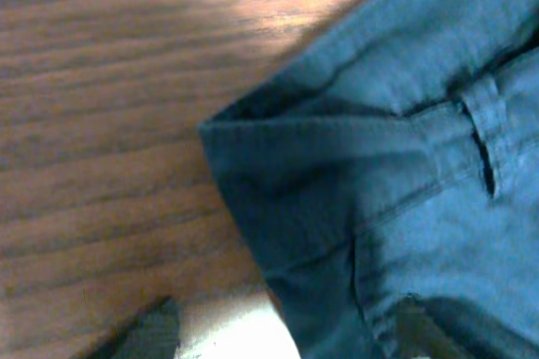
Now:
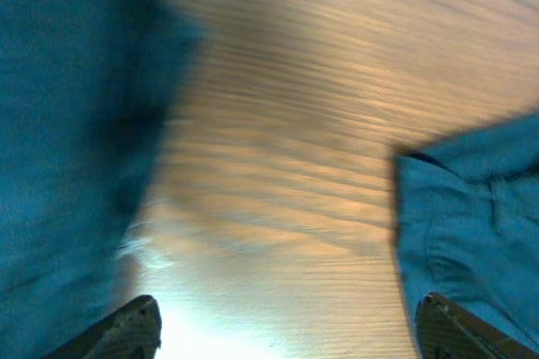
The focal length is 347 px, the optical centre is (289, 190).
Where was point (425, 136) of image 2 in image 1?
[290, 38]
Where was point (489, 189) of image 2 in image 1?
[468, 106]
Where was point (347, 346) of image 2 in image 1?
out of view
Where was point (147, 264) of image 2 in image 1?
out of view
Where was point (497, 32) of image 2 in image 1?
out of view
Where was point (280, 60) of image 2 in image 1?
out of view
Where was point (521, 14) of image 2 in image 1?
out of view
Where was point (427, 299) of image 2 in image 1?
on the gripper
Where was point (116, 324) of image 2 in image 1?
on the gripper
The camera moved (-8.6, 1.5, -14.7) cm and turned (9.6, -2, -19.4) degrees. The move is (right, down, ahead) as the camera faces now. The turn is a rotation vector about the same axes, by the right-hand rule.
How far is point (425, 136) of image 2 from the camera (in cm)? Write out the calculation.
Same point in image 1: (290, 38)
Lens distortion: small
Without the rotation = (290, 38) rotated by (-9.6, 2, 19.4) degrees = (340, 112)
Parallax in x = 340 - 425 = -85 px
Pixels from centre = 340 - 289 = 51 px
Depth = (focal length * move right - pixels from centre * move ahead) / parallax = (347 * (-8.6) - 51 * (-14.7)) / (-85) = (-2984.2 - (-749.7)) / (-85) = -2234.5 / (-85) = 26.3 cm
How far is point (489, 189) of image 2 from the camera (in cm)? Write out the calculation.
Same point in image 1: (468, 106)
Lens distortion: small
Without the rotation = (468, 106) rotated by (-9.6, 2, 19.4) degrees = (490, 230)
Parallax in y = 230 - 189 = 41 px
Pixels from centre = 230 - 190 = 40 px
Depth = (focal length * move down - pixels from centre * move ahead) / parallax = (347 * 1.5 - 40 * (-14.7)) / 41 = (520.5 - (-588)) / 41 = 1108.5 / 41 = 27.0 cm
